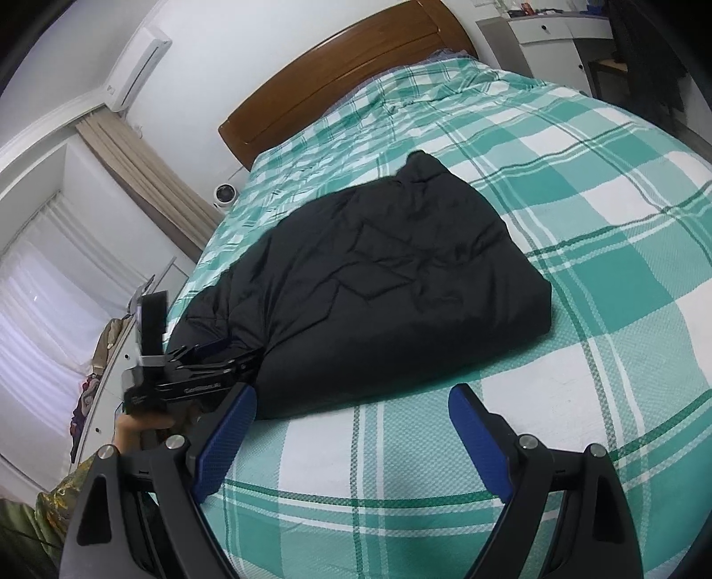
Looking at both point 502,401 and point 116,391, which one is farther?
point 116,391

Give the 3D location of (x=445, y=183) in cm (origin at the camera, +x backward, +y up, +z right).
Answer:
(-23.6, 12.1, 9.5)

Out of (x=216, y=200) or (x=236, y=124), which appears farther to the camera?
(x=216, y=200)

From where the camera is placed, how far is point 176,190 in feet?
6.817

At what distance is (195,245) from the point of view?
2198mm

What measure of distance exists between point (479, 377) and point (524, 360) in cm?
3.4

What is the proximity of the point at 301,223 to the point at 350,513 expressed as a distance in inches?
11.51

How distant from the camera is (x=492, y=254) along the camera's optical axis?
185 mm

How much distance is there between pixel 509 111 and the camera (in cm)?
39.3

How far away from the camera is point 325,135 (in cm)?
127.8

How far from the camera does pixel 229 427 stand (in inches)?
3.26

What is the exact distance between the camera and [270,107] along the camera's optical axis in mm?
1498

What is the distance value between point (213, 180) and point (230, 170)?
23.7 cm

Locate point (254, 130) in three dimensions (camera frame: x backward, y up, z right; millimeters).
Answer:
(-1641, 1308, -679)

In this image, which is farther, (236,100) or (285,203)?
(236,100)

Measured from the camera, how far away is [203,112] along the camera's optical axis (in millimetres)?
1617

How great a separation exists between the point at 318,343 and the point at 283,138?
6.343 feet
